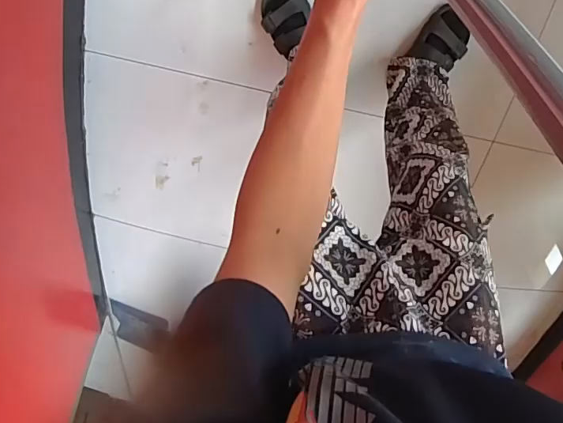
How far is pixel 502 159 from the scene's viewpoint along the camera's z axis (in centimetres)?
127.2

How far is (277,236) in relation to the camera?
38.7cm

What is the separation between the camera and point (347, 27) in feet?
1.244

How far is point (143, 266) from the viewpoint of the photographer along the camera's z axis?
69.70 inches

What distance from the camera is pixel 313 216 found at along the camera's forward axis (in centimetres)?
40.7

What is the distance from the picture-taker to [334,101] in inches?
15.72

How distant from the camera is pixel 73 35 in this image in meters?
1.191

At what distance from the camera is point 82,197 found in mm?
1521
